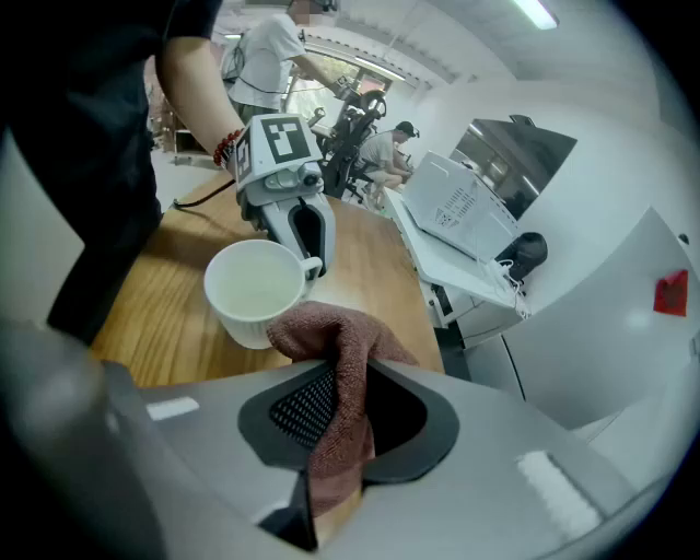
Prompt: How far into the scene is pixel (x=343, y=171), counting from the camera (centimetres)?
Response: 103.8

Prompt: Where in the image do you see a white machine, and how far from the camera (in centimetres)? If something is missing from the image, reply 'can't see it'.
Response: (x=464, y=208), 47.0 cm

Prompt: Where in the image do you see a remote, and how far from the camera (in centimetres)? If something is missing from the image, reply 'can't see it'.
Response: can't see it

Prompt: At which pixel can you see any cloth, and how far away, in centimetres? If something is missing from the image, reply 'can't see it'.
Response: (x=340, y=371), 8.9 cm

